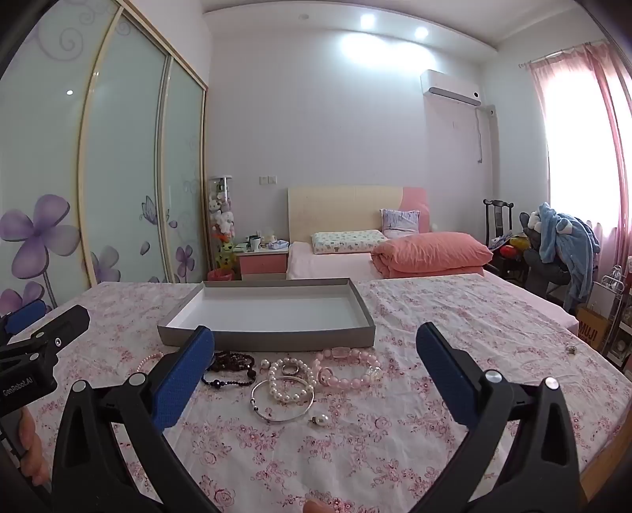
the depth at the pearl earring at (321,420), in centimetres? Roughly 19 cm.
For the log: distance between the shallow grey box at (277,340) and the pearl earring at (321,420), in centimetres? Roughly 13 cm.
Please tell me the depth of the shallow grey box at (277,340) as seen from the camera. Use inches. Roughly 12 in.
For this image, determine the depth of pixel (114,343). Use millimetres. Roughly 285 mm.
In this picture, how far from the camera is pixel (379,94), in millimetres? Roughly 2155 mm.
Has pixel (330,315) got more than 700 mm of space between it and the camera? No.
